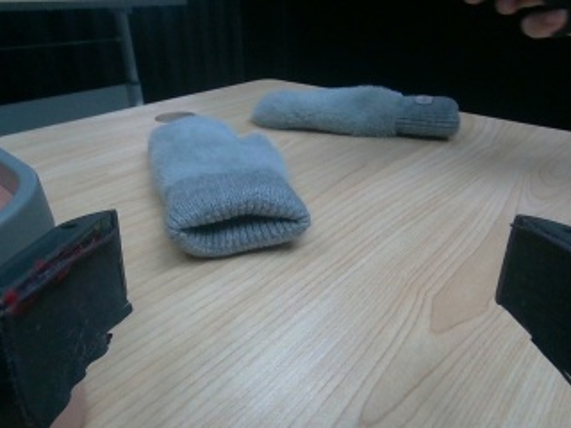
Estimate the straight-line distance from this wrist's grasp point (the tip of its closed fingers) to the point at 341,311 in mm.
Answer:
86

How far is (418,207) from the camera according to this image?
0.910 feet

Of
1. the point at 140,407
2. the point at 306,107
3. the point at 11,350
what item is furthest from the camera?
the point at 306,107

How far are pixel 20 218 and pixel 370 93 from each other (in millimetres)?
386

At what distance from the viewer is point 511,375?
15.6 cm

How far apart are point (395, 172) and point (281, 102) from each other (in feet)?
0.536

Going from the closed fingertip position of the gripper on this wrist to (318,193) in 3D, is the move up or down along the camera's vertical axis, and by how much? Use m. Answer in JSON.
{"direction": "up", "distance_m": 0.023}

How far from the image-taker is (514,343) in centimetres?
17.0

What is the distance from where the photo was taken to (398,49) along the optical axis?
2.048 feet

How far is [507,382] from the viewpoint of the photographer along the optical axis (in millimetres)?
153

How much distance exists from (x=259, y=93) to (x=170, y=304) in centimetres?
46.5

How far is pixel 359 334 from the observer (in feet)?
0.573

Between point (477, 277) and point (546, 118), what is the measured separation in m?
0.393

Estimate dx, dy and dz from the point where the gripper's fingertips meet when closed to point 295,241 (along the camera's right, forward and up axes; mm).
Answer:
(-1, 126, -9)

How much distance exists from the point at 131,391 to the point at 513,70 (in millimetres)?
564

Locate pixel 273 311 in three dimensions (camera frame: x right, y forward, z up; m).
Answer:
(-0.006, 0.187, -0.047)

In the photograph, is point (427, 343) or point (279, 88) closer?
point (427, 343)

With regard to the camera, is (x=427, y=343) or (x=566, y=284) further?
(x=427, y=343)

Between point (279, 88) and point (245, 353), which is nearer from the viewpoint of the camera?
point (245, 353)

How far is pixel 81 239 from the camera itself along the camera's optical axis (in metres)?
0.070

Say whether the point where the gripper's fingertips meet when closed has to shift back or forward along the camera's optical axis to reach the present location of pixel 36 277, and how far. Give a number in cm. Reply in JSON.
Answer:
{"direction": "back", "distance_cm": 5.5}

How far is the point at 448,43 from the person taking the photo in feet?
1.843

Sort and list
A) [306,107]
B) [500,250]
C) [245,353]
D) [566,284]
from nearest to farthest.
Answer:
[566,284], [245,353], [500,250], [306,107]

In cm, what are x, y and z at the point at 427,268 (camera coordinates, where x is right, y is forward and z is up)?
(7.9, 21.7, -3.0)

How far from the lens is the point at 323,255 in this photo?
0.227 m

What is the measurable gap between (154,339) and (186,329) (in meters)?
0.015

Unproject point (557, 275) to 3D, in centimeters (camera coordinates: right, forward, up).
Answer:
(5.2, 7.6, -1.2)
